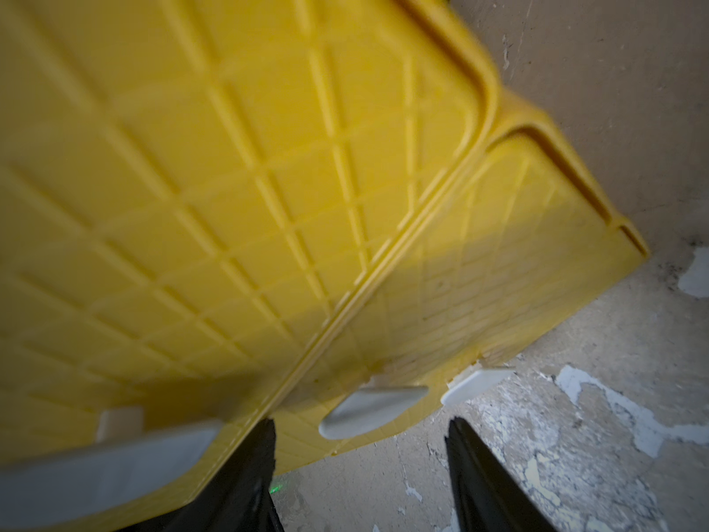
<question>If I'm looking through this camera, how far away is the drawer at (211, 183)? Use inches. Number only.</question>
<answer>1.5</answer>
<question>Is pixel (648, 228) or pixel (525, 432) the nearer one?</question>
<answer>pixel (648, 228)</answer>
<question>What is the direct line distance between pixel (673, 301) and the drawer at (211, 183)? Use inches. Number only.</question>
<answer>7.4</answer>
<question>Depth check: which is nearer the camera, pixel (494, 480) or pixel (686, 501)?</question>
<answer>pixel (494, 480)</answer>
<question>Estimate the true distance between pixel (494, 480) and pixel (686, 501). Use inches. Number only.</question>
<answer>5.0</answer>
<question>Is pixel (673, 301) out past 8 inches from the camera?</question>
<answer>No.</answer>
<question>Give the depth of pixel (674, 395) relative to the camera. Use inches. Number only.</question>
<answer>5.0</answer>
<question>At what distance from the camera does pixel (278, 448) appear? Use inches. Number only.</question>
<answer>4.9</answer>
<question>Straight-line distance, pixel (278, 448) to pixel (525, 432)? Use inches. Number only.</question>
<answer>5.5</answer>
